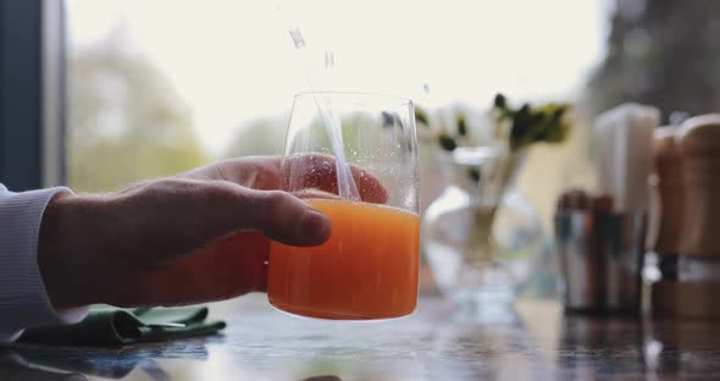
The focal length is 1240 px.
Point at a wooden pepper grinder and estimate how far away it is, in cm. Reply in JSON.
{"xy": [665, 216], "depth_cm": 115.2}
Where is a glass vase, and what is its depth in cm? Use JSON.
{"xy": [482, 233], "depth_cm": 112.1}
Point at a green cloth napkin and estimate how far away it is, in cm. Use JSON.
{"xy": [127, 326], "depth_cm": 78.3}
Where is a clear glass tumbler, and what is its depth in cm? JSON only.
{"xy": [350, 208], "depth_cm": 70.1}
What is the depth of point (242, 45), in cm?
138.7
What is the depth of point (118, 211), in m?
0.674
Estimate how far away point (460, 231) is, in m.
1.119
